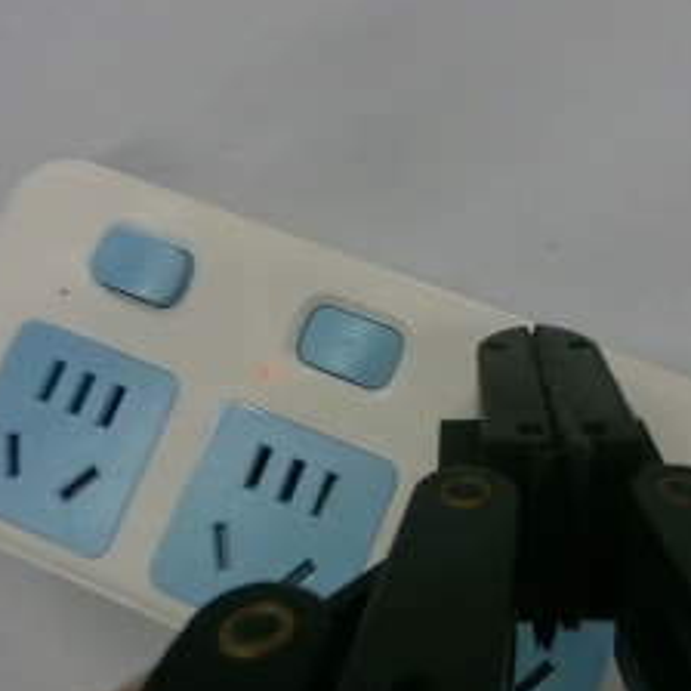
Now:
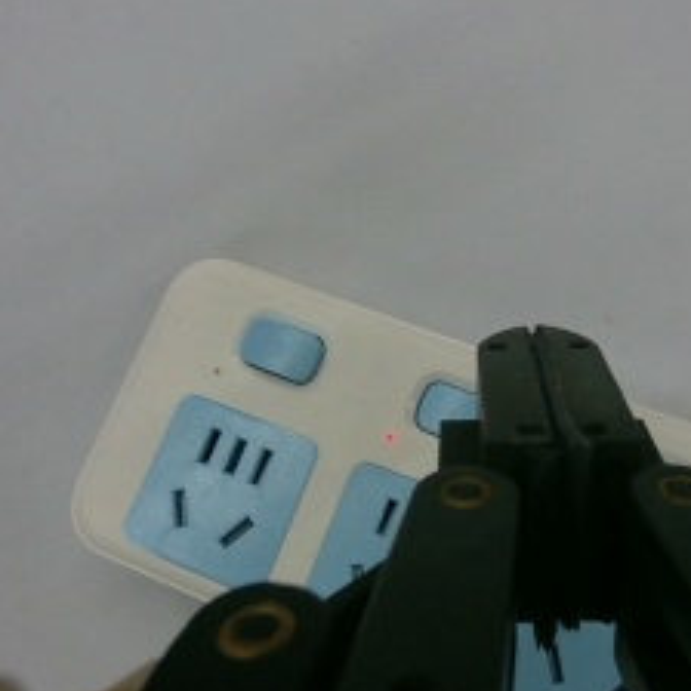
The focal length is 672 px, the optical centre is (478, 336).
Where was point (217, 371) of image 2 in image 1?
[64, 292]
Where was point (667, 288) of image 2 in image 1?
[619, 209]
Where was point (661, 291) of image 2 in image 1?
[612, 213]
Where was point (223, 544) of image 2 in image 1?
[63, 498]
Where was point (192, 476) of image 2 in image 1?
[30, 417]
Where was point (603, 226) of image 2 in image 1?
[546, 137]
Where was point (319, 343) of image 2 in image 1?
[186, 260]
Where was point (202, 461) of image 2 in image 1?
[41, 399]
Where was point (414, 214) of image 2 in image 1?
[327, 122]
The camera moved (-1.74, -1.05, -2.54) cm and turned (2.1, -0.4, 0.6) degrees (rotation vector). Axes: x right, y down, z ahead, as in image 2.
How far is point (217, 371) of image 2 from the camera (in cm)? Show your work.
In image 1: (64, 292)
Lens distortion: small
Corrected for the turn = (64, 292) rotated by (-2.1, 0.4, -0.6) degrees = (71, 321)
Shift in x = 71 − 217 = -146 px
Pixels from centre = 71 − 478 = -407 px
Depth = (focal length × move right − pixels from centre × move ahead) ÷ shift = (672 × (-1.74) − (-407) × (-2.54)) ÷ (-146) = (-1169.28 − 1033.78) ÷ (-146) = -2203.06 ÷ (-146) = 15.1 cm
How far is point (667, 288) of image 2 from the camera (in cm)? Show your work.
In image 1: (619, 209)
Lens distortion: small
Corrected for the turn = (619, 209) rotated by (-2.1, 0.4, -0.6) degrees = (622, 233)
Shift in y = 233 − 288 = -55 px
Pixels from centre = 233 − 336 = -103 px
Depth = (focal length × move down − pixels from centre × move ahead) ÷ shift = (672 × (-1.05) − (-103) × (-2.54)) ÷ (-55) = (-705.6 − 261.62) ÷ (-55) = -967.22 ÷ (-55) = 17.6 cm
